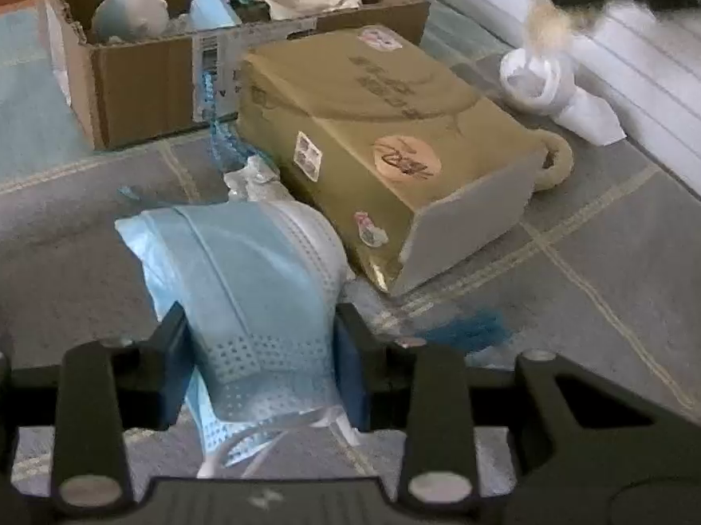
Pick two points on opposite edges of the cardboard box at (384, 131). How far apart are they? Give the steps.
Real span ≈ 14.1 cm
Edges: (303, 38), (484, 245)
Span in the image = sqrt((484 - 303)^2 + (245 - 38)^2) = 275 px
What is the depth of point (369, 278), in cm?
26.4
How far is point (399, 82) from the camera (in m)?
0.288
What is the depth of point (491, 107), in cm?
28.3
